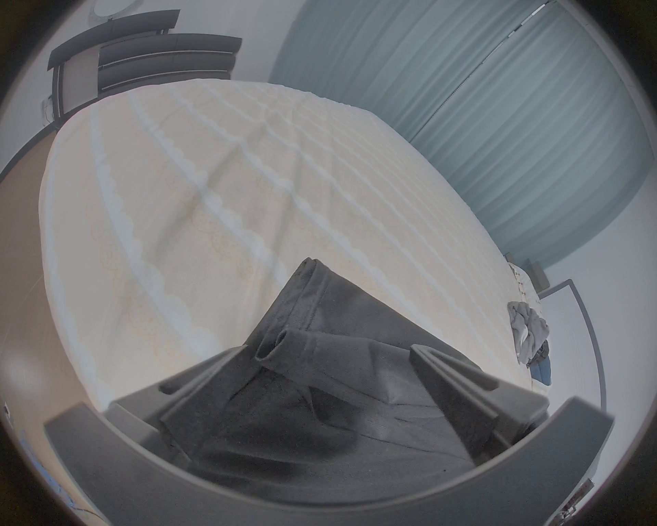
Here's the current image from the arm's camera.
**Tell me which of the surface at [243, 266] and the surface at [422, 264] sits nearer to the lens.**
The surface at [243, 266] is closest.

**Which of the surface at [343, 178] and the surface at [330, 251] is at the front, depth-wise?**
the surface at [330, 251]

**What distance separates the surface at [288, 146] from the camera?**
229 millimeters or so.

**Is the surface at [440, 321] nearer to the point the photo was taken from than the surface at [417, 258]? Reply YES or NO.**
YES

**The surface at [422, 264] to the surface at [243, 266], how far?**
The distance is about 243 millimeters.

